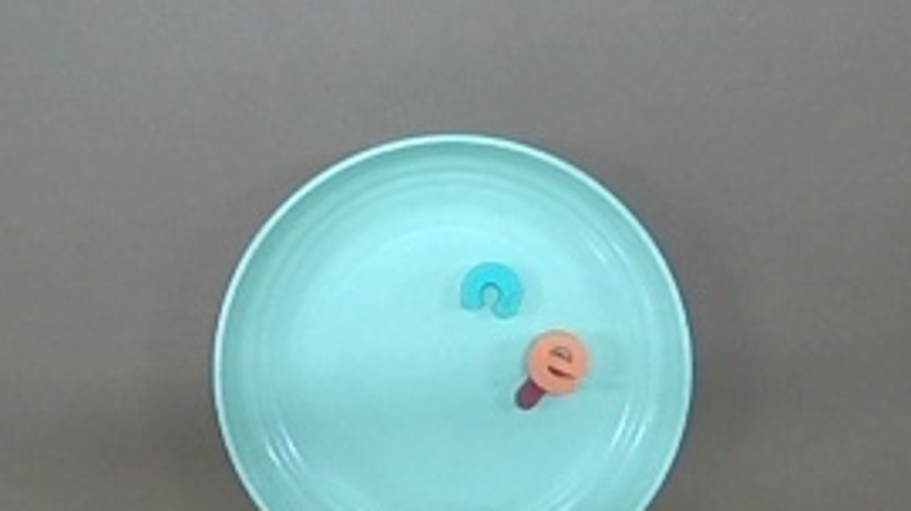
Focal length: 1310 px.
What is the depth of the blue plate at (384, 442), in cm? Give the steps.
True size ~ 19.7 cm
Edge pixels: (216, 369), (690, 369)
Size in the image = 690 - 216 = 474 px
Distance from the camera = focal length * true size / size in the image = 1310 * 19.7 / 474 = 54.4 cm
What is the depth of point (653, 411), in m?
0.55
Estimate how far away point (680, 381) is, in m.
0.54
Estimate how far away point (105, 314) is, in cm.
56.0
